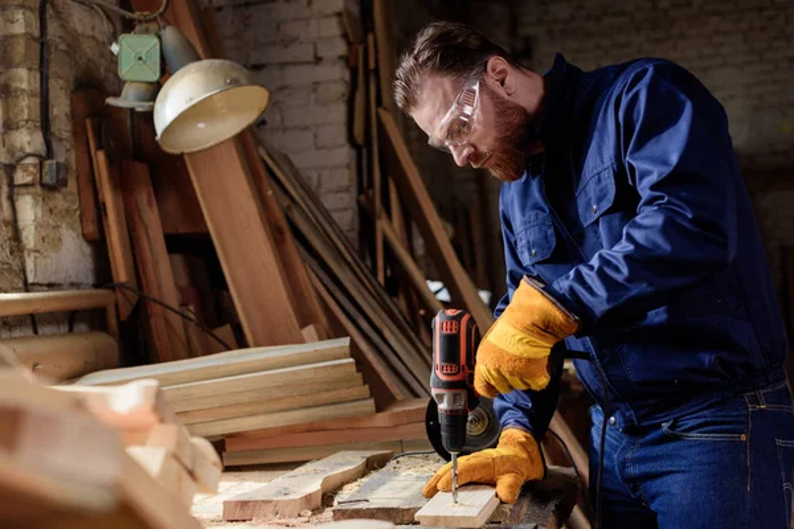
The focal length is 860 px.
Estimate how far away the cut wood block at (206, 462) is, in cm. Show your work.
Edge pixels: (204, 438), (211, 495)
Actual size ≈ 7.8 cm
Size in the image = √((211 − 204)² + (495 − 438)²) = 57 px
Depth = focal length × actual size / size in the image = 860 × 7.8 / 57 = 117.7 cm
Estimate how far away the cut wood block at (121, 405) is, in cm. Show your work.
Edge pixels: (53, 388), (158, 381)
Actual size ≈ 12.8 cm
Size in the image = √((158 − 53)² + (388 − 381)²) = 105 px
Depth = focal length × actual size / size in the image = 860 × 12.8 / 105 = 104.8 cm
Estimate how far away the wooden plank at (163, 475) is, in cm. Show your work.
Edge pixels: (128, 447), (192, 504)
Actual size ≈ 10.5 cm
Size in the image = √((192 − 128)² + (504 − 447)²) = 86 px
Depth = focal length × actual size / size in the image = 860 × 10.5 / 86 = 105.0 cm
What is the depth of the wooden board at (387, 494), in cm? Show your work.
Edge pixels: (338, 501), (422, 506)
Actual size ≈ 20.0 cm
Size in the image = √((422 − 338)² + (506 − 501)²) = 84 px
Depth = focal length × actual size / size in the image = 860 × 20.0 / 84 = 204.8 cm
